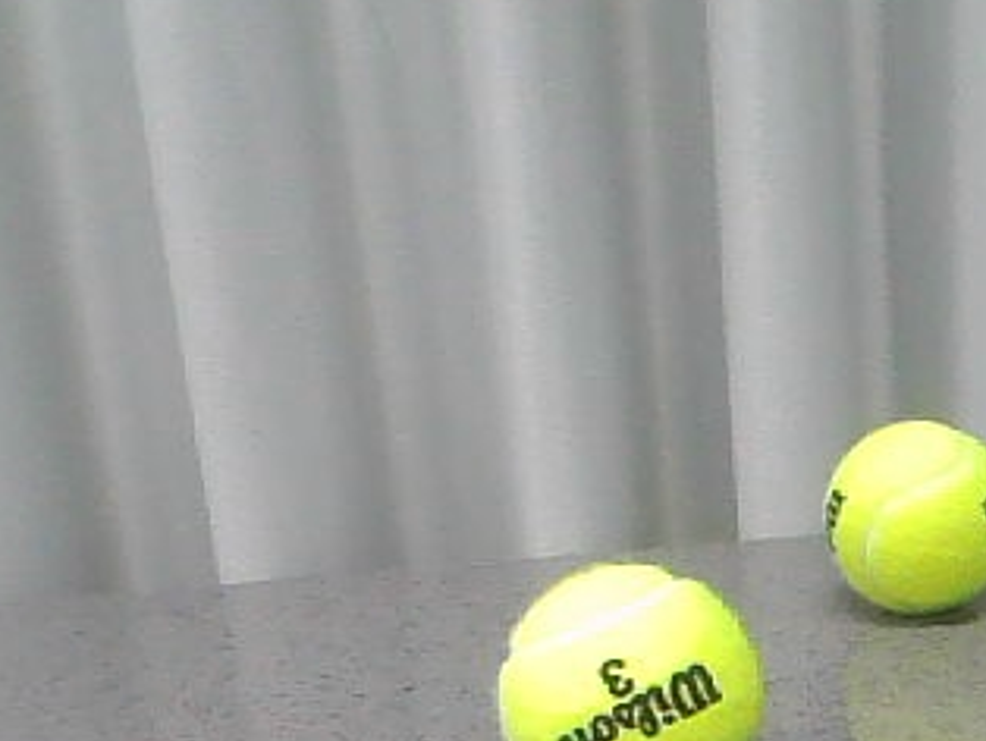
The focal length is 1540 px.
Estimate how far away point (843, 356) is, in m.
0.67
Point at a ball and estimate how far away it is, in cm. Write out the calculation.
Location: (632, 670)
Edges: (497, 695), (761, 695)
Span in pixels = 761 - 497 = 264 px
True span ≈ 6.6 cm
Distance = focal length · true span / span in pixels = 1540 · 6.6 / 264 = 38.5 cm
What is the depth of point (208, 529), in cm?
67.5
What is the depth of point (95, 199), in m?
0.64
